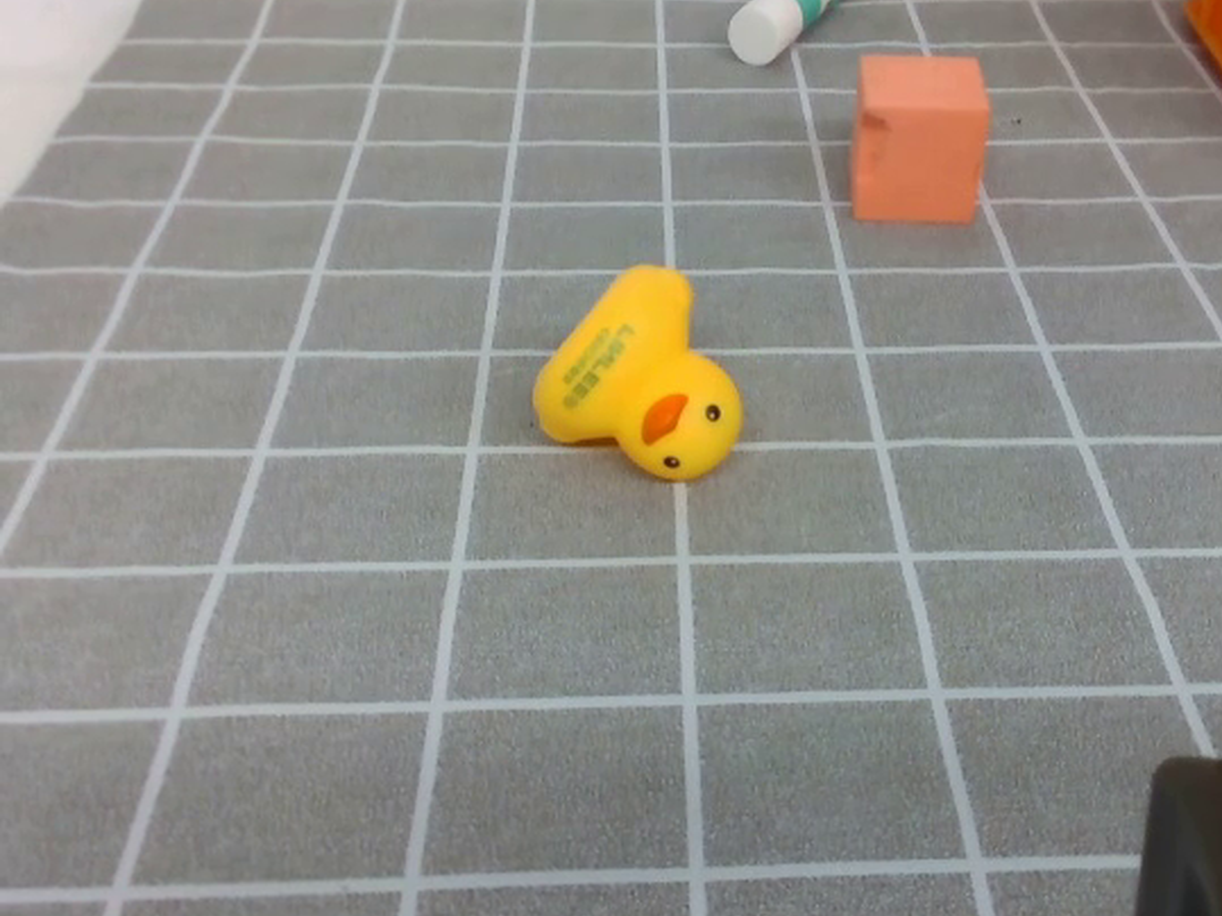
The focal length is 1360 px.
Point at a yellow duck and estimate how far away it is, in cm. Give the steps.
Location: (626, 379)
Opposite edges: (579, 326), (729, 450)
Apparent span = sqrt((729 - 579)^2 + (450 - 326)^2) = 195 px
Physical span: about 4.3 cm
Distance = focal length * physical span / apparent span = 1360 * 4.3 / 195 = 30.0 cm
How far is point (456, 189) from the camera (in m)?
0.43
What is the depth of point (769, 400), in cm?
34.6
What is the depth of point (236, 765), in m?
0.26
